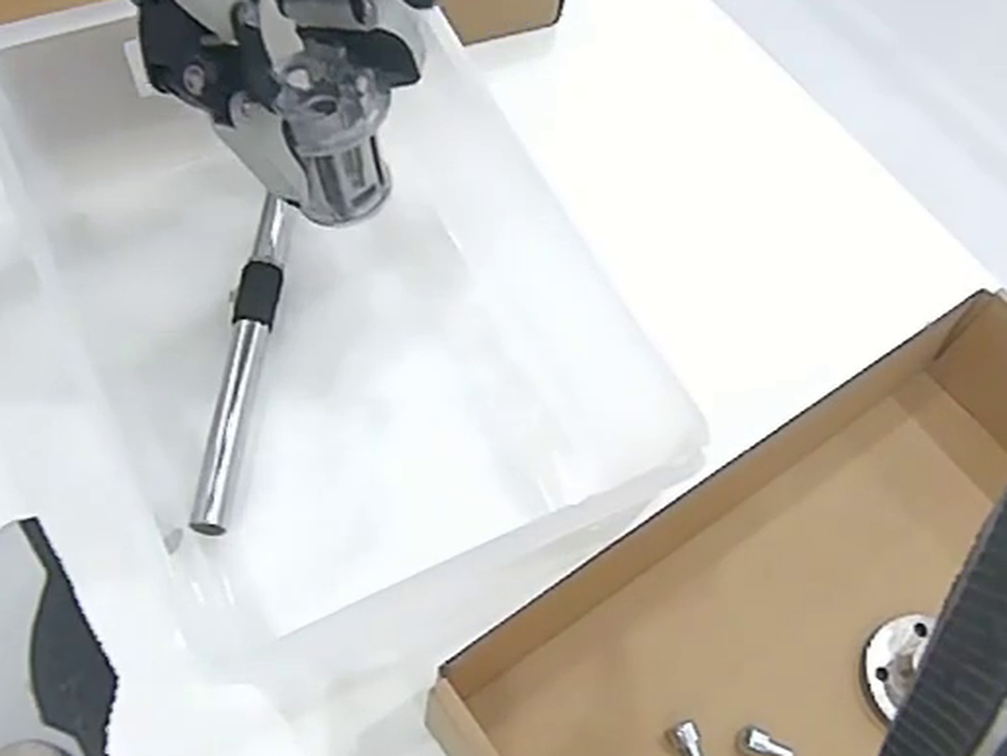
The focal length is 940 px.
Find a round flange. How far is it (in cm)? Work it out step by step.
Position in the image: (887, 643)
Edge pixels: (874, 705), (907, 613)
Span in the image = sqrt((907 - 874)^2 + (705 - 613)^2) = 98 px
True span ≈ 4.2 cm
Distance from the camera = focal length * true span / span in the image = 940 * 4.2 / 98 = 40.3 cm
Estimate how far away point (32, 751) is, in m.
0.082
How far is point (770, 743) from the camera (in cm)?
37.3
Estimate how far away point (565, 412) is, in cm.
44.0
